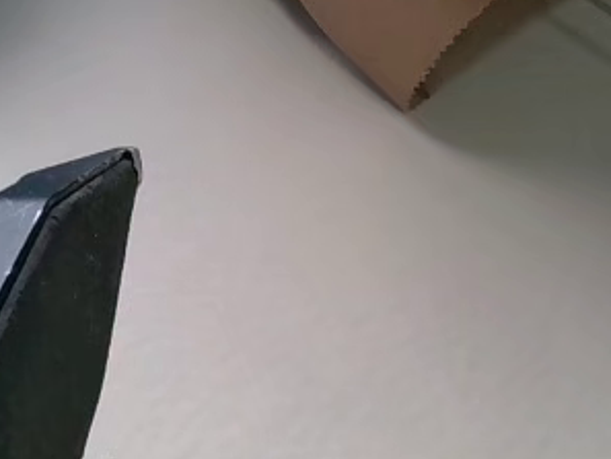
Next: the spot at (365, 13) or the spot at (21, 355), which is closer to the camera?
The spot at (21, 355)
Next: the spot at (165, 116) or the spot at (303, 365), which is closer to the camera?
The spot at (303, 365)
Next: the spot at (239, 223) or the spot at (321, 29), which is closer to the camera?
The spot at (239, 223)
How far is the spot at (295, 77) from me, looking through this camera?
Around 21.1 centimetres
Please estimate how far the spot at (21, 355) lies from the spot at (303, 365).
Around 10.5 centimetres
